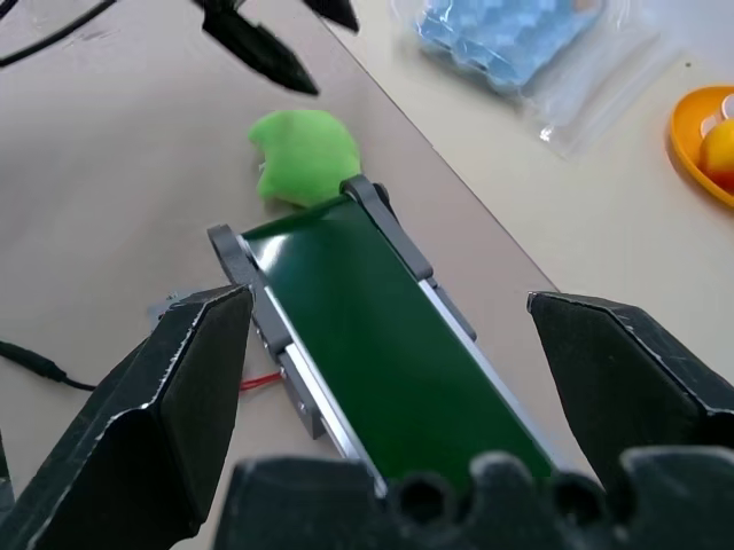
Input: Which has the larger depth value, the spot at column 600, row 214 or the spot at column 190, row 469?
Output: the spot at column 600, row 214
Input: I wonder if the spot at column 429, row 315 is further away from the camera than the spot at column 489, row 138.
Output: no
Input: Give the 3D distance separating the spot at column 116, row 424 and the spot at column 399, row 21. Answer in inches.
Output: around 23 inches
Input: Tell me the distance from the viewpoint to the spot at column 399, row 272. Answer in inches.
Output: around 11 inches
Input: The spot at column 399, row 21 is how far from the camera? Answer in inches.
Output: around 21 inches
